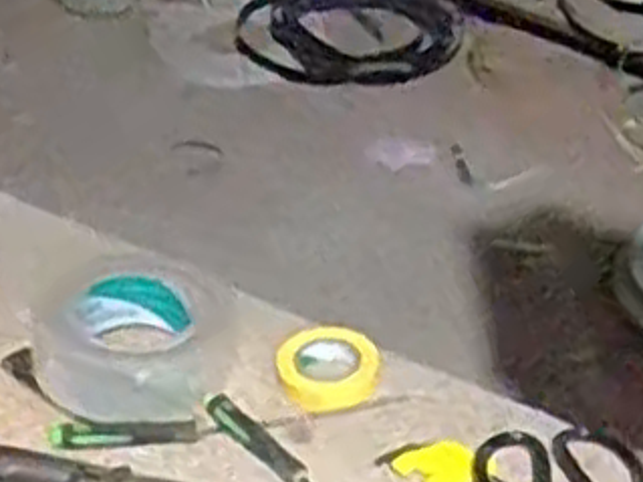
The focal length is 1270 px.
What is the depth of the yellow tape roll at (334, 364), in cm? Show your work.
Endpoints: (274, 366), (381, 366)
Physical size ≈ 7.1 cm
Apparent size = 381 - 274 = 107 px
Distance = focal length * physical size / apparent size = 1270 * 7.1 / 107 = 84.3 cm
